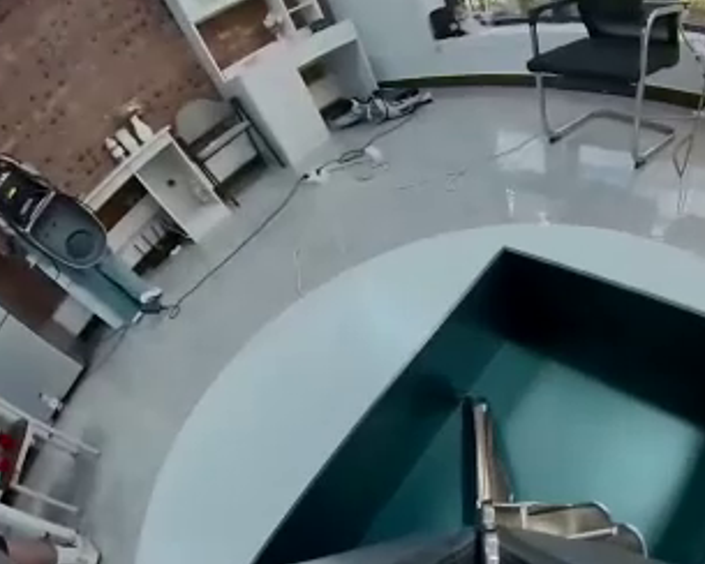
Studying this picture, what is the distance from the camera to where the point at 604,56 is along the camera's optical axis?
1.062 meters

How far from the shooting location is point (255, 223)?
7.894 feet

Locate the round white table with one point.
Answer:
(287, 421)

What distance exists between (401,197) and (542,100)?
2.665 ft

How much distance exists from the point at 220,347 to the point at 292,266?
0.499 meters

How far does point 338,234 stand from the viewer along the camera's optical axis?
1768mm

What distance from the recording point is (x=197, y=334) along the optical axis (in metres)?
1.852

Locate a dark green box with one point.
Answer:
(634, 343)

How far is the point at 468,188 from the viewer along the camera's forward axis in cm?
153.6

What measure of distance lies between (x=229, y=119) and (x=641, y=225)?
2.975m

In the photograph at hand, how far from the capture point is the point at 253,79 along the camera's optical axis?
2471mm

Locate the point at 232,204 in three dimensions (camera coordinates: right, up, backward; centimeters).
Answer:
(-95.3, 61.3, -291.0)

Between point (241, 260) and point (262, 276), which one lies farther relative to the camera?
point (241, 260)

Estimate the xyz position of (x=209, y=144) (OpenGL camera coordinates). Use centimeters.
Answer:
(-111.1, 103.9, -274.6)

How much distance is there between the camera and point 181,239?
291.1cm

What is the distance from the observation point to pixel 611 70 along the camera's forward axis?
958mm

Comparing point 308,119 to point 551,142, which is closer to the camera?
point 551,142

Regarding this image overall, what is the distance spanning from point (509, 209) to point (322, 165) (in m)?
1.586
